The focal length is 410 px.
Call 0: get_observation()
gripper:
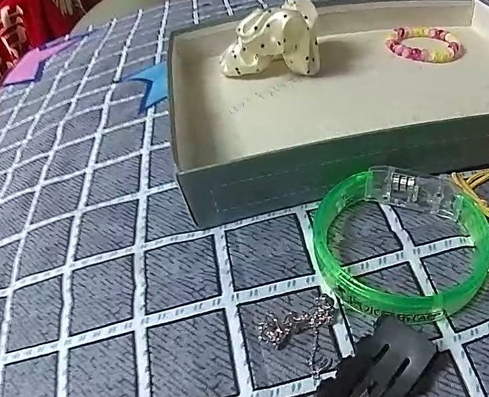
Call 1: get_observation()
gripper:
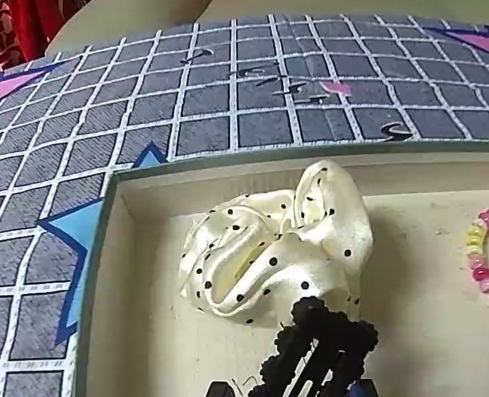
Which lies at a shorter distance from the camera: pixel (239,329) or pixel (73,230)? Pixel (239,329)
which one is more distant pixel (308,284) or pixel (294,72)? Pixel (294,72)
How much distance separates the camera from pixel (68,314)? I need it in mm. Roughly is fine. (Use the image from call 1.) 182mm
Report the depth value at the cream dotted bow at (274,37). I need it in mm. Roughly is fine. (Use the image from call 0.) 268mm
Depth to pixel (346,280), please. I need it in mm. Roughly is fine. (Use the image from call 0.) 149mm
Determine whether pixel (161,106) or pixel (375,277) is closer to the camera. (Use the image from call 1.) Pixel (375,277)
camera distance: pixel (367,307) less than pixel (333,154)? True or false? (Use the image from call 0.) True
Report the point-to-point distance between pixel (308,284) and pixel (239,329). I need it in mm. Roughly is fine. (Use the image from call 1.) 55mm
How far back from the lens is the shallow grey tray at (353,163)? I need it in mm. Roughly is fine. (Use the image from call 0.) 184mm
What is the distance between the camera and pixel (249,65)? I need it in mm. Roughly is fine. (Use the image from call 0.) 294mm
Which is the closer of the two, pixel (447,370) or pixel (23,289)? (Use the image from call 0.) Pixel (447,370)
